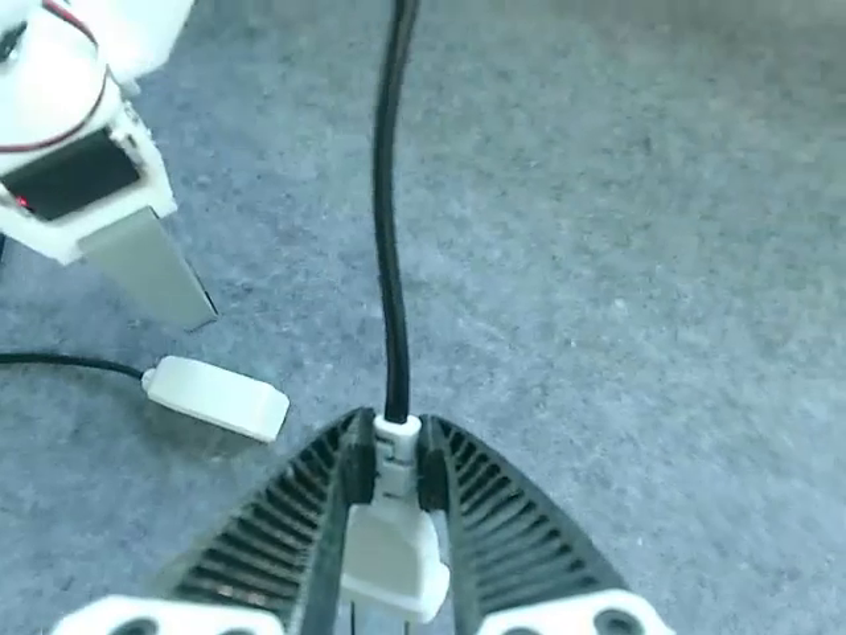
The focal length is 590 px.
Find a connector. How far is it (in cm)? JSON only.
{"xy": [218, 398], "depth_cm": 22.4}
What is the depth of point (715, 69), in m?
0.34
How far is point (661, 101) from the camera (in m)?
0.33
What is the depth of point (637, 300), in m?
0.28
